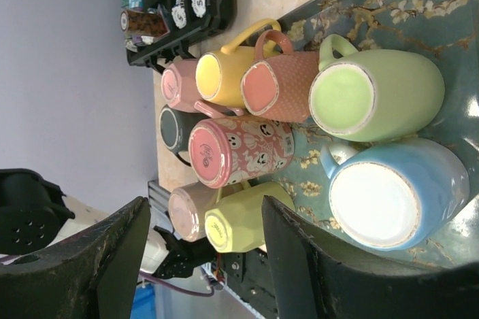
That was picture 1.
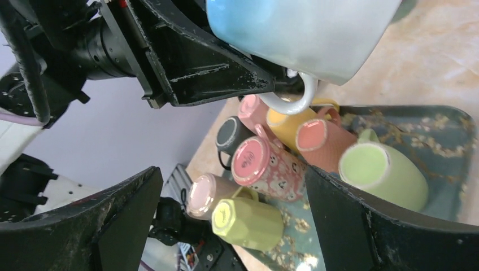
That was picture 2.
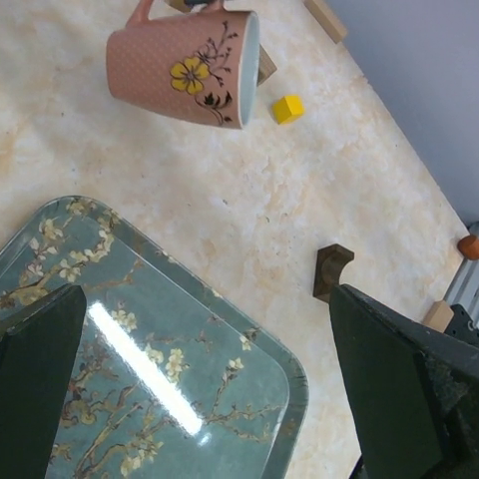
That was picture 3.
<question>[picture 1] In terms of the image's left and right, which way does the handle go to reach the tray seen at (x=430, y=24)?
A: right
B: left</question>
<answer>A</answer>
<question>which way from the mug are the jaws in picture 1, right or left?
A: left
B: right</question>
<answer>A</answer>
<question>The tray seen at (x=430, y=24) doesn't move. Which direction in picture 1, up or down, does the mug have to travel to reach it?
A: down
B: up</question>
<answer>B</answer>
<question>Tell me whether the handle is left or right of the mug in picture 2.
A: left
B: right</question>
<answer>A</answer>
